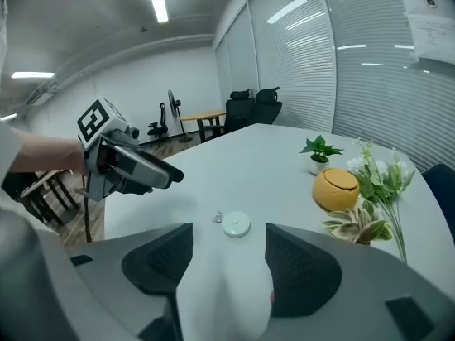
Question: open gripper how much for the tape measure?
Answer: 49 millimetres

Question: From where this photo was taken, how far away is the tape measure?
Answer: 212 millimetres

